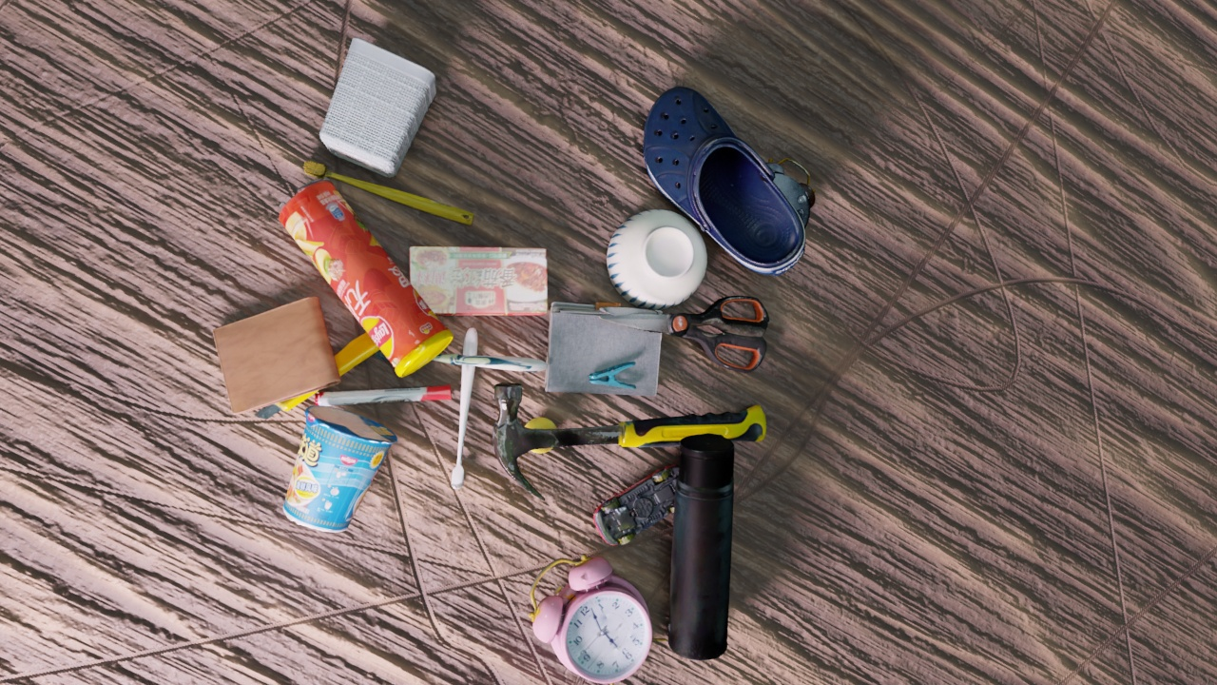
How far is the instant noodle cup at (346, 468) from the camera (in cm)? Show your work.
Opposite edges: (353, 413), (314, 530)
Physical size across the line of sight ≈ 12.9 cm
Size in the image = √((353 − 314)² + (530 − 413)²) = 123 px
Focal length ≈ 870 px
Distance = focal length × physical size / size in the image = 870 × 12.9 / 123 = 91.2 cm
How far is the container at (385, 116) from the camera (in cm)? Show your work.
Opposite edges: (399, 56), (351, 161)
Physical size across the line of sight ≈ 12.4 cm
Size in the image = √((399 − 351)² + (161 − 56)²) = 115 px
Distance = focal length × physical size / size in the image = 870 × 12.4 / 115 = 93.8 cm
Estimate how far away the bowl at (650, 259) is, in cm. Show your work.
Opposite edges: (605, 259), (707, 259)
Physical size across the line of sight ≈ 11.6 cm
Size in the image = 707 − 605 = 102 px
Distance = focal length × physical size / size in the image = 870 × 11.6 / 102 = 98.9 cm
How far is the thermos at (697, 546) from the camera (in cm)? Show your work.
Opposite edges: (706, 434), (696, 659)
Physical size across the line of sight ≈ 25.2 cm
Size in the image = √((706 − 696)² + (659 − 434)²) = 225 px
Distance = focal length × physical size / size in the image = 870 × 25.2 / 225 = 97.4 cm
